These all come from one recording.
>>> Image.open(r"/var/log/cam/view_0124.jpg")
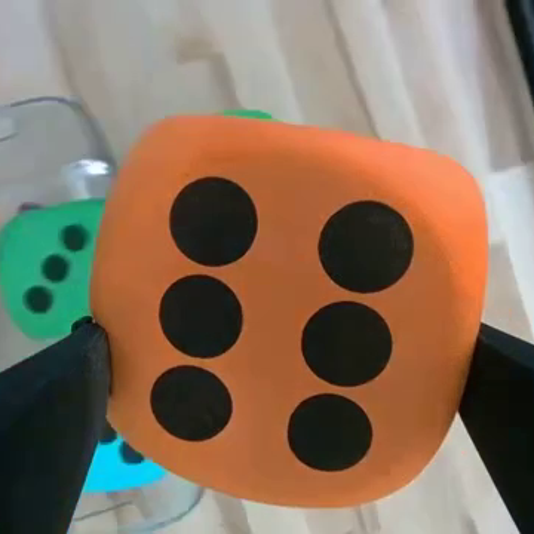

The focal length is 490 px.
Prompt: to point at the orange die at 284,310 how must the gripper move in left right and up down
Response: left: 0.2 centimetres, then up: 1.4 centimetres

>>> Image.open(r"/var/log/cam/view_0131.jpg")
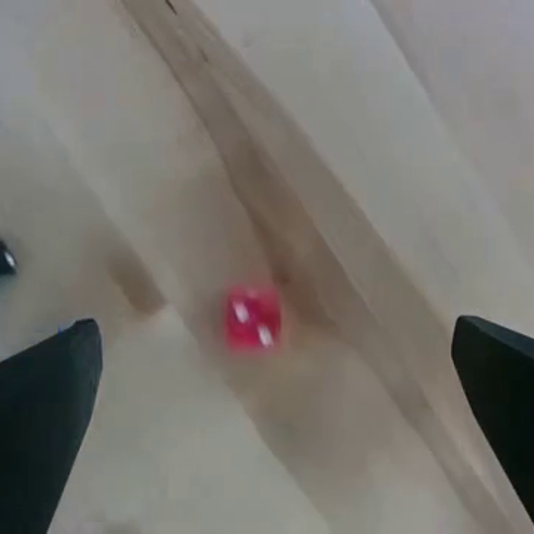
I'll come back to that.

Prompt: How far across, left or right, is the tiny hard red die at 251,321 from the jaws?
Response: left: 0.8 centimetres

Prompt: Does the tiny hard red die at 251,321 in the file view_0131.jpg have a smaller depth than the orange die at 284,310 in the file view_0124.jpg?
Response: no

